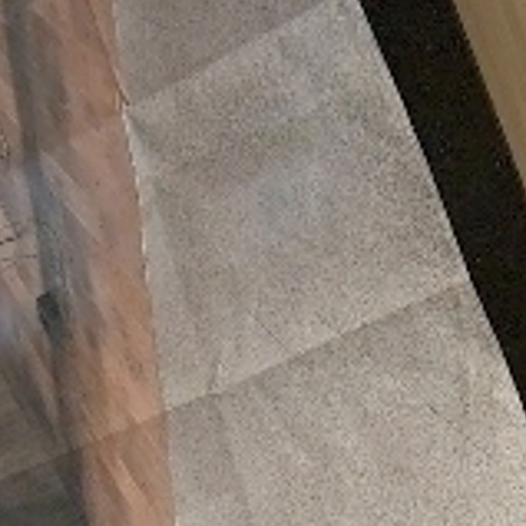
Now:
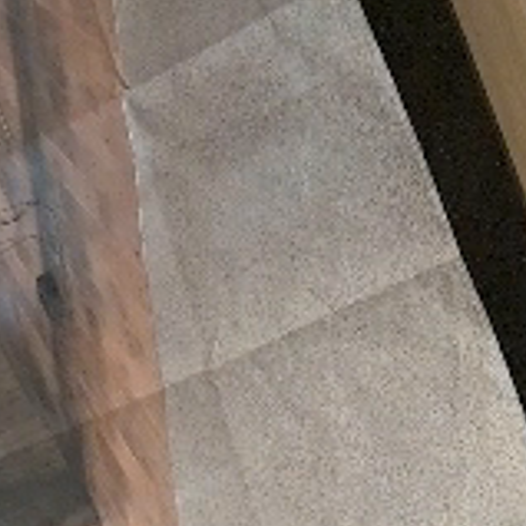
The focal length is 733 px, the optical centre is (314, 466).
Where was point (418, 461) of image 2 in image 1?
[426, 487]
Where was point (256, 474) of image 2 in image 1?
[257, 500]
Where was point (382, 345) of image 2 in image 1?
[388, 367]
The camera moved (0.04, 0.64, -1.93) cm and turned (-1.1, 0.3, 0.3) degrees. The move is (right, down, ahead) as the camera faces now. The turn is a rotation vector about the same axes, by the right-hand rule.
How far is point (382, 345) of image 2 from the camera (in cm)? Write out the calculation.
Same point in image 1: (388, 367)
Lens distortion: small, but non-square pixels can throw off triangulation
Depth ≈ 51.9 cm
